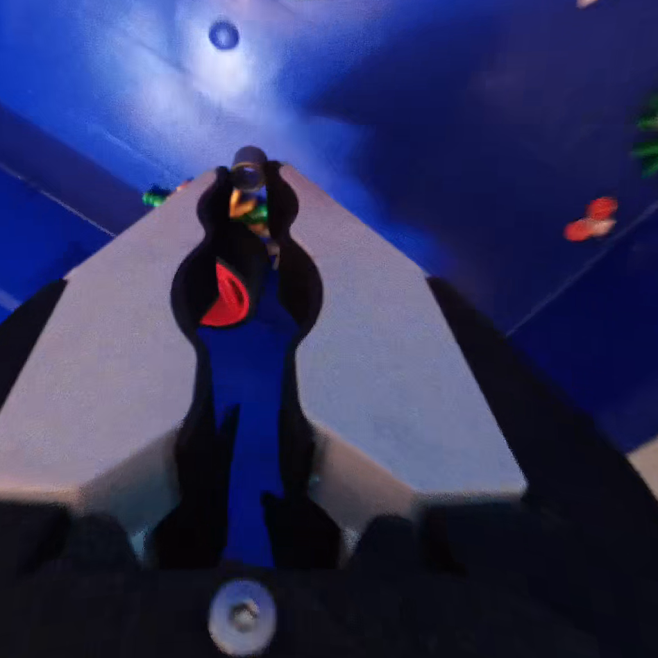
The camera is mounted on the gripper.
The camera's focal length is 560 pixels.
**Question:** If I'm looking through this camera, how far away is point (518, 24)? Measure in millimeters. No need to be exact.
**Answer:** 140 mm

**Question:** Less than 90 mm between the lens and point (155, 90)? Answer yes or no.
**Answer:** no

**Question:** Out of point (339, 377) and point (282, 72), which one is the farther away?
**Answer:** point (282, 72)

**Question:** So how far away from us is point (44, 107) in this picture? Measure in millimeters. No need to be exact.
**Answer:** 176 mm

